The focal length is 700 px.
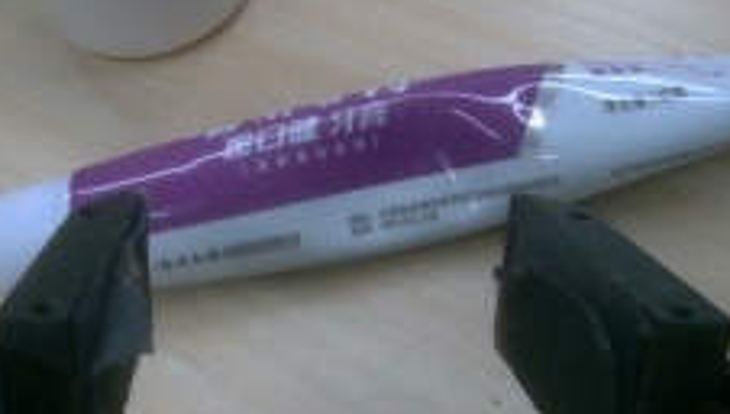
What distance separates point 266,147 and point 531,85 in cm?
5.9

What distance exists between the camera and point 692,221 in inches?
6.77

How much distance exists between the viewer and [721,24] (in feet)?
0.69

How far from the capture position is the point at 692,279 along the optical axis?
6.44 inches

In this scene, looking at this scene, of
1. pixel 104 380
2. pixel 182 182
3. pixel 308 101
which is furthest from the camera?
pixel 308 101

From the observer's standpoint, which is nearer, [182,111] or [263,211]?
[263,211]

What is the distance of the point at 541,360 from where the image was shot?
0.09 m

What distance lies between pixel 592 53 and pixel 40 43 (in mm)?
171

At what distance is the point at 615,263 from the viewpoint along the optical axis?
84 mm

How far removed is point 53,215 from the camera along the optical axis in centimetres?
14.5

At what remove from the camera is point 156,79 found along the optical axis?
20.7cm

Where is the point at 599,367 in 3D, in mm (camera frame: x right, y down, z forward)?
(25, 17, 80)

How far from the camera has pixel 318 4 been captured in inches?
8.75

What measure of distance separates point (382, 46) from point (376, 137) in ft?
0.21

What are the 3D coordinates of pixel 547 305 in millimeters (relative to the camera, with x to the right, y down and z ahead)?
(22, 12, 91)

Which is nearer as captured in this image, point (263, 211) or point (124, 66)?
point (263, 211)

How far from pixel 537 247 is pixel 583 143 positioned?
0.07 m
